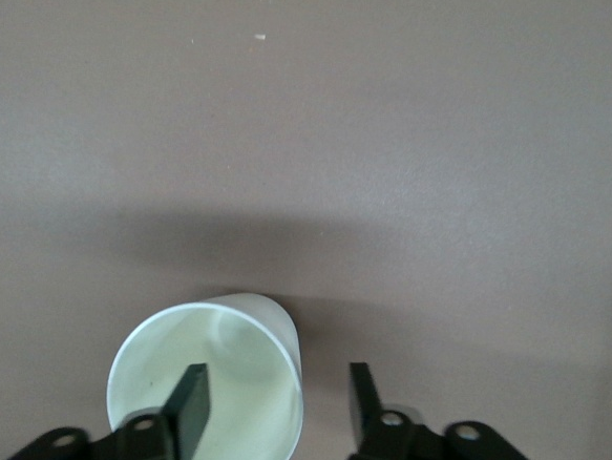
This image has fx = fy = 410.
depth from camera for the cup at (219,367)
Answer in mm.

I'd say 226 mm.

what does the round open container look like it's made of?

Probably plastic

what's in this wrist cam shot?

An open white cup sits on a plain grey-brown surface at the bottom of the frame, with one black gripper finger reaching into its opening and the other off to the right.

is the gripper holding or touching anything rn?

Not clearly; one finger is inside a white cup

